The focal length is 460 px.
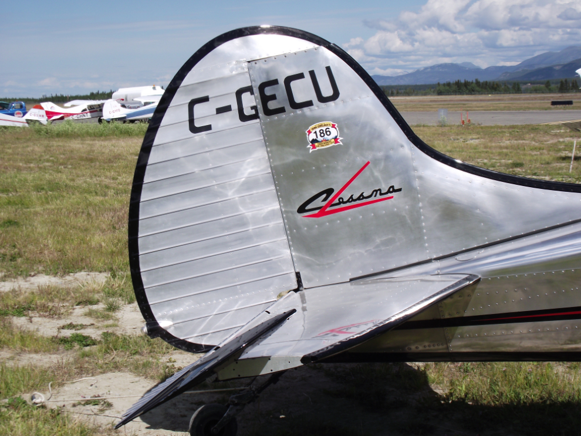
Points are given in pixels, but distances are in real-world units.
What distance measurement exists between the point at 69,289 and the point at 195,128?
3.96 metres

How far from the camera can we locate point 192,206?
3186 mm

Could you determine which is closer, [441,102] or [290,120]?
[290,120]

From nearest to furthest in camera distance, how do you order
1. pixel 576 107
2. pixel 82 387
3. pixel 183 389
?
pixel 183 389, pixel 82 387, pixel 576 107

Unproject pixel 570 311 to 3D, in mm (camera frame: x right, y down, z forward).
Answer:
(1621, 544, 2662)

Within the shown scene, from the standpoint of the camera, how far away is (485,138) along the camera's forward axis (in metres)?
22.2

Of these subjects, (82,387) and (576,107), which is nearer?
(82,387)

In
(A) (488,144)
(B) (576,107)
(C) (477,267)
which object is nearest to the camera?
(C) (477,267)

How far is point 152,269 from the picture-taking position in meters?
3.22

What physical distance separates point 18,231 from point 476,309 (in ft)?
26.4

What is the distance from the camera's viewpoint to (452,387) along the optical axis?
401 centimetres

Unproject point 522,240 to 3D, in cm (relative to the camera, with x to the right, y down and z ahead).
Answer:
(148, 14, 293)

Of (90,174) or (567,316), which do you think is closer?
(567,316)

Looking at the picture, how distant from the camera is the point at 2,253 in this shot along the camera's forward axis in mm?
7246

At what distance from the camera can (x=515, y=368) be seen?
4.12 metres

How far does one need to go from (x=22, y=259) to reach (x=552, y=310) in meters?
7.13

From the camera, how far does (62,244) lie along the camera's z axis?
24.8ft

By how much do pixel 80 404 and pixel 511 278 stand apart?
3411 millimetres

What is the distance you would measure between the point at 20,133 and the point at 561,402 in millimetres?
34469

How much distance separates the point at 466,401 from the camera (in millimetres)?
3826

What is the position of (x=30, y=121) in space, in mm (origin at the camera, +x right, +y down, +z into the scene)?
(-23978, -8941, 42406)

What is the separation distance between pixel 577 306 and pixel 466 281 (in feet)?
2.08

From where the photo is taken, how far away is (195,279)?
3.21m
